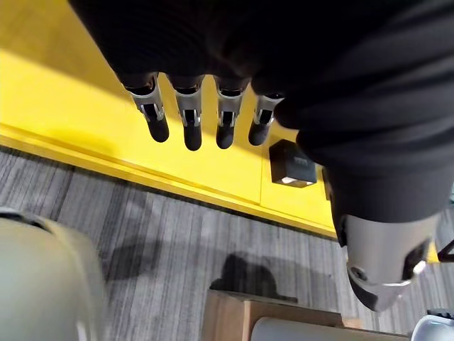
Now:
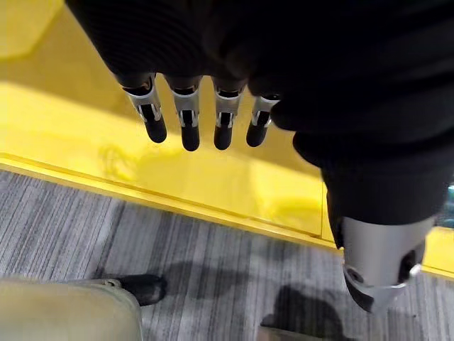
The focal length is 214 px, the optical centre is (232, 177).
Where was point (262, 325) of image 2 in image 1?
[211, 288]
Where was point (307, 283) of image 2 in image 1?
[249, 251]
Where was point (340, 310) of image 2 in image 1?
[274, 272]
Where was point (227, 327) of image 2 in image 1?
[179, 293]
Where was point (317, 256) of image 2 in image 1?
[258, 229]
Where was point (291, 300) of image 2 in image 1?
[236, 266]
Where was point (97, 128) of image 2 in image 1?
[54, 90]
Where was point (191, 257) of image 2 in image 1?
[144, 231]
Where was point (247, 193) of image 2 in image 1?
[203, 165]
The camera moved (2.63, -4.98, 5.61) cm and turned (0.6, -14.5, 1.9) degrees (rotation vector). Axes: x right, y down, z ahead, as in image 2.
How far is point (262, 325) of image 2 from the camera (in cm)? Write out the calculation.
Match in image 1: (211, 288)
Lens distortion: small
Corrected for the turn = (211, 288) rotated by (-0.6, 14.5, -1.9) degrees = (269, 292)
Parallax in y = 292 - 325 = -33 px
Pixels from centre = 292 - 177 = 115 px
Depth = (focal length × move down - pixels from centre × move ahead) / parallax = (214 × (-4.98) - 115 × 5.61) / (-33) = (-1065.72 - 645.15) / (-33) = -1710.87 / (-33) = 51.8 cm
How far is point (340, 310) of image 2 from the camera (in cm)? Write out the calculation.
Match in image 1: (274, 272)
Lens distortion: small
Corrected for the turn = (274, 272) rotated by (-0.6, 14.5, -1.9) degrees = (339, 281)
Parallax in y = 281 - 310 = -29 px
Pixels from centre = 281 - 177 = 104 px
Depth = (focal length × move down - pixels from centre × move ahead) / parallax = (214 × (-4.98) - 104 × 5.61) / (-29) = (-1065.72 - 583.44) / (-29) = -1649.16 / (-29) = 56.9 cm
